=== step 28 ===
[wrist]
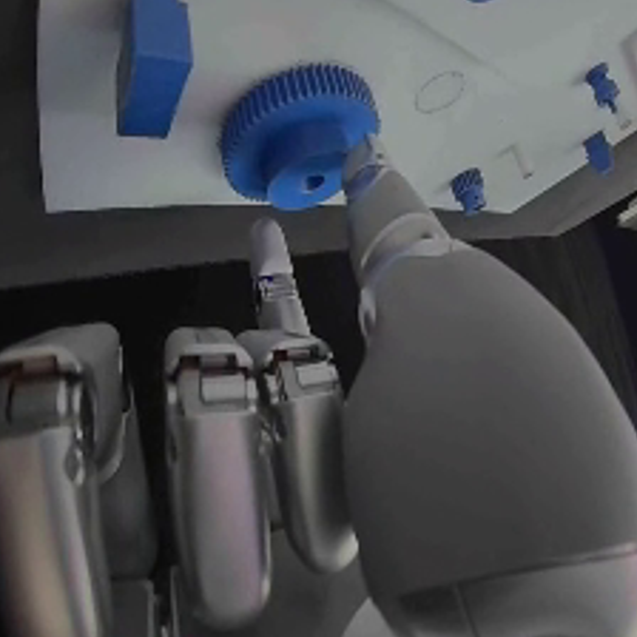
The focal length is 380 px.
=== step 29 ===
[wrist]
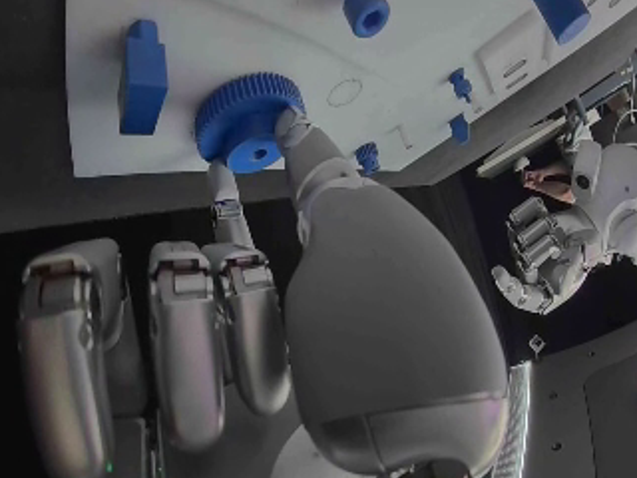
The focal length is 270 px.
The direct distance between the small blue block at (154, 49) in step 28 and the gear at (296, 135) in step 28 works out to 6.2 cm.
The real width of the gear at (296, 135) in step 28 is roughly 5.5 cm.
